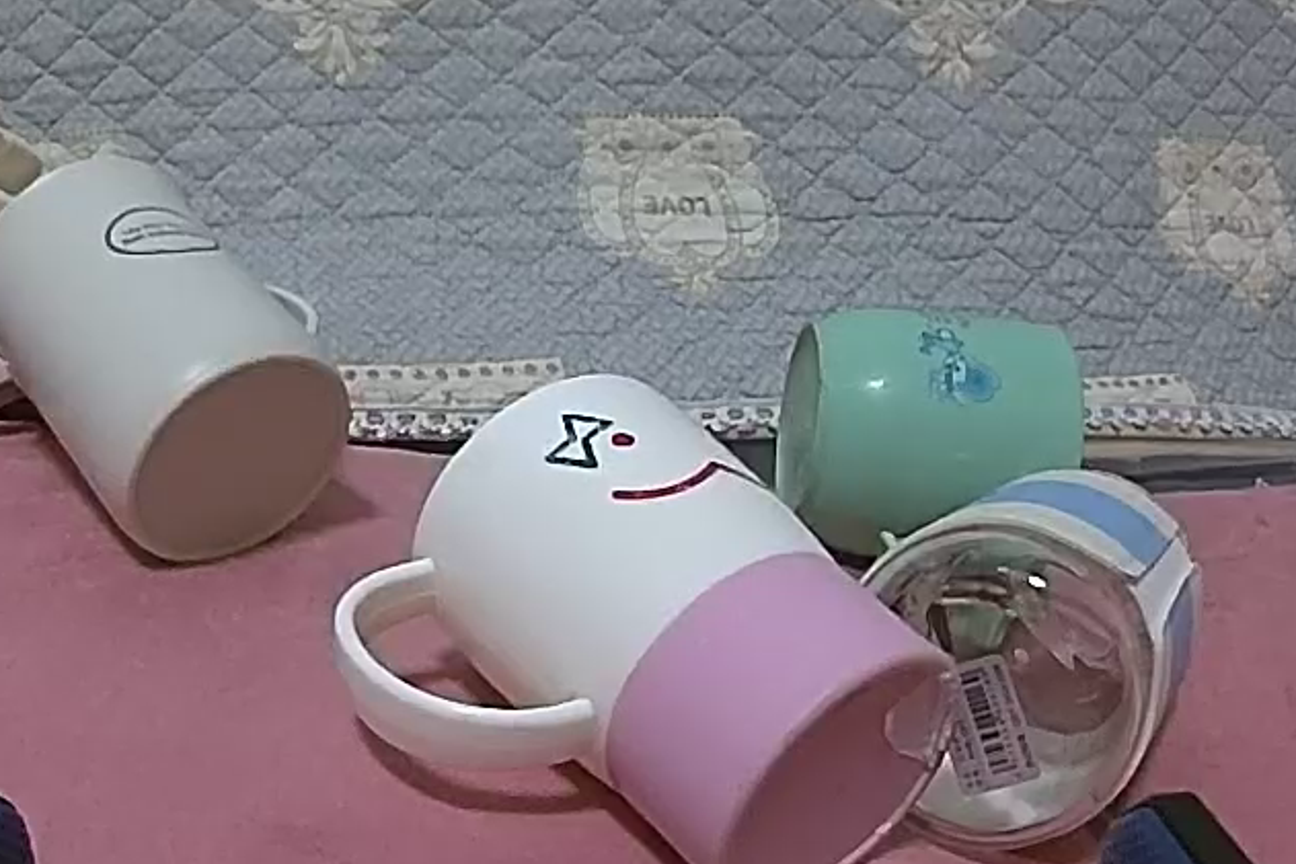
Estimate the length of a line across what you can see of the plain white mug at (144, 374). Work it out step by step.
True size ≈ 7.7 cm
Edges: (82, 474), (224, 248)
Size in the image = √((224 - 82)² + (474 - 248)²) = 267 px
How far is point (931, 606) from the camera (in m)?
0.277
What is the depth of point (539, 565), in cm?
25.9
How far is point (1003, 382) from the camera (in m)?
0.392
